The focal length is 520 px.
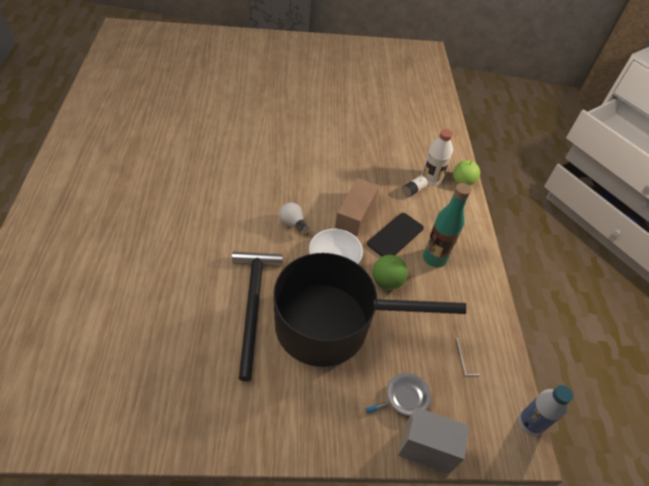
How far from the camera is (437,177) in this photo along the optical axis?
1340 millimetres

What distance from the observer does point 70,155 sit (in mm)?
1330

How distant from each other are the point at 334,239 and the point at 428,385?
1.287 feet

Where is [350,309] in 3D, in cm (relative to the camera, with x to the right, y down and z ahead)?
(5.6, 14.1, 110.7)

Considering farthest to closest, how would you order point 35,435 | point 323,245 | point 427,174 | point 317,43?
point 317,43 > point 427,174 > point 323,245 > point 35,435

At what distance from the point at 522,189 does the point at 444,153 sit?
4.891 ft

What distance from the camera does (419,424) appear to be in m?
0.875

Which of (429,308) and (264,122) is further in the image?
(264,122)

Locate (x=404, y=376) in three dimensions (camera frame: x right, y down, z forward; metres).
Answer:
(0.156, 0.260, 1.010)

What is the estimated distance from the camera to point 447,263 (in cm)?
120.8

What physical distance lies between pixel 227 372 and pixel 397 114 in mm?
924

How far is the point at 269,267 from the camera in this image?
3.810 ft

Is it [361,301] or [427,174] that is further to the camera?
[427,174]

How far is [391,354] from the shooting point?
1.053 metres

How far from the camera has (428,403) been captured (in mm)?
975

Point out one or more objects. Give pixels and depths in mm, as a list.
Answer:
- box [356, 206]: 1221 mm
- battery [414, 186]: 1314 mm
- bowl [408, 393]: 1000 mm
- bottle [438, 158]: 1288 mm

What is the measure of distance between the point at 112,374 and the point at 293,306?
0.373 m

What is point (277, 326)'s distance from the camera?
39.56 inches
